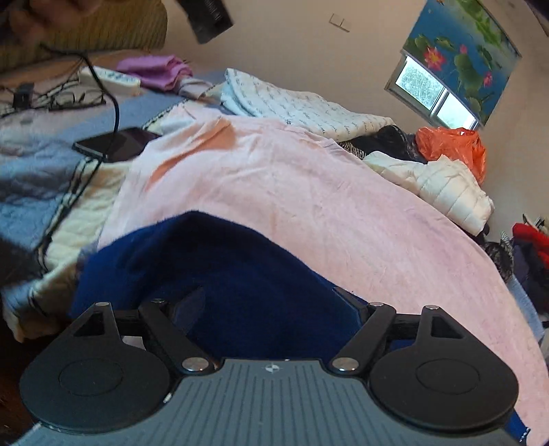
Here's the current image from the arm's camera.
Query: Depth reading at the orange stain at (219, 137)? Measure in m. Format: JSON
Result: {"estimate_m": 0.34}
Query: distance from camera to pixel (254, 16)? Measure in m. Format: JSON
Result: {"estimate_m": 1.40}
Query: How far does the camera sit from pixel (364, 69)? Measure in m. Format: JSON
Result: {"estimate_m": 1.63}
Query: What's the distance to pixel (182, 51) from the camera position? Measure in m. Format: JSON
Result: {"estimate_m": 1.55}
